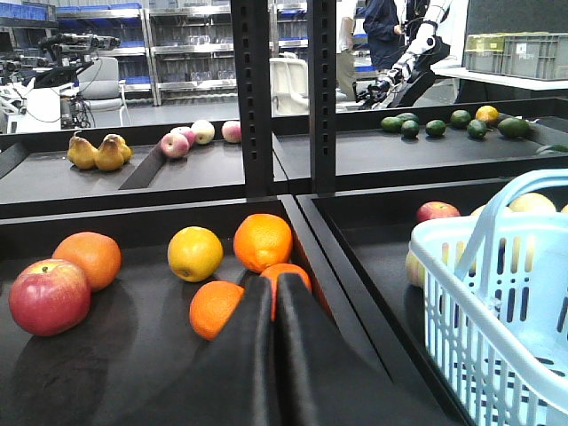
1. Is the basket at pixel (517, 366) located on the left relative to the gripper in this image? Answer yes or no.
No.
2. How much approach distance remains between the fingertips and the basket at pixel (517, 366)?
Approximately 0.125m.
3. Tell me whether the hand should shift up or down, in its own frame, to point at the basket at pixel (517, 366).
Down.
